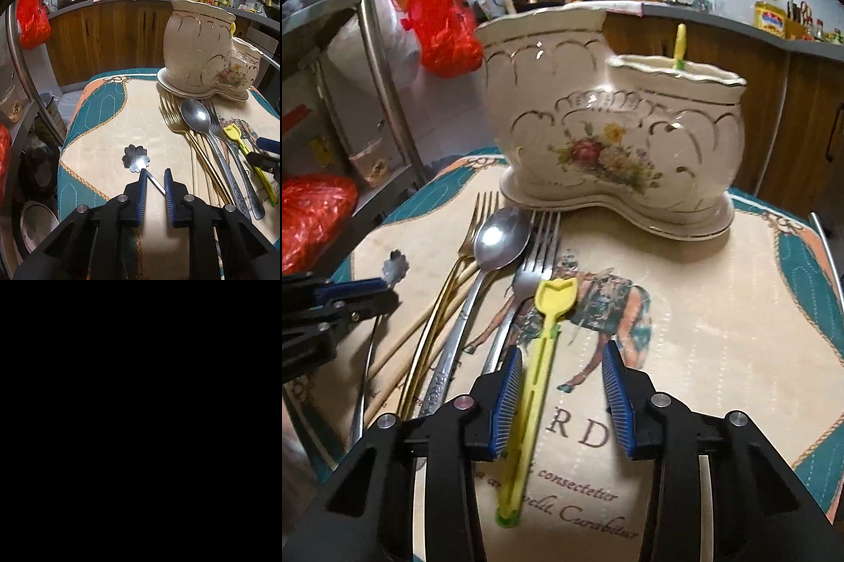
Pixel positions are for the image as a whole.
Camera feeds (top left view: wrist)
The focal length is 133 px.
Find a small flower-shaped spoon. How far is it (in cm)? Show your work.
Location: (136, 158)
Edges: (122, 157), (149, 161)
Apparent span = sqrt((149 - 122)**2 + (161 - 157)**2) = 27 px
Physical span ~ 2.9 cm
Distance from the camera = focal length * physical span / apparent span = 133 * 2.9 / 27 = 14.3 cm
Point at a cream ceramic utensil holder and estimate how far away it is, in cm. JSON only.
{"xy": [201, 49], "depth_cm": 11.9}
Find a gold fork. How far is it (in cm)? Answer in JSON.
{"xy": [171, 114], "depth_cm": 17.7}
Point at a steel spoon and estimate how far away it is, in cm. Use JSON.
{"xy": [196, 116], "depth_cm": 15.8}
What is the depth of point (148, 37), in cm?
75.1
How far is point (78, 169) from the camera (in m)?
0.122
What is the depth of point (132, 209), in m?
0.070
